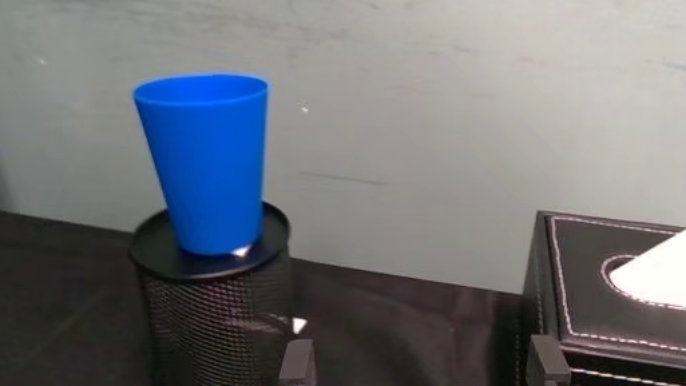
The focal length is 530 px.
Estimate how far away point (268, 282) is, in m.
0.27
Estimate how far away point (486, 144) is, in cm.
63.5
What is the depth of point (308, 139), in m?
0.69
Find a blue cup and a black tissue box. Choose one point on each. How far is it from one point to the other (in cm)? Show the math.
Blue cup: pixel (206, 162), depth ≈ 24.0 cm
Black tissue box: pixel (678, 318), depth ≈ 24.0 cm
Difference across the image ≈ 22.8 cm
Depth difference = 24.0 − 24.0 = 0.0 cm
Distance = √(difference across the image² + depth difference²) = √(22.8² + 0.0²) = 22.8 cm
